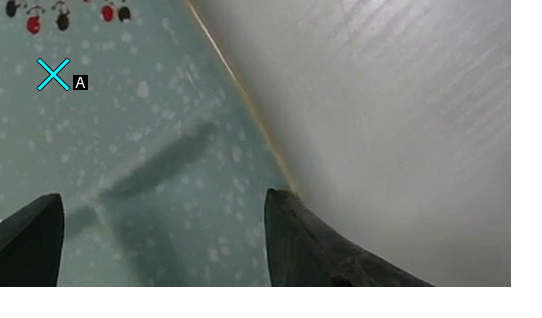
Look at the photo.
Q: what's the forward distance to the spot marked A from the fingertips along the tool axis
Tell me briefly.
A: 54 mm.
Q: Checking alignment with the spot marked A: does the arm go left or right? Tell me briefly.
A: Left.
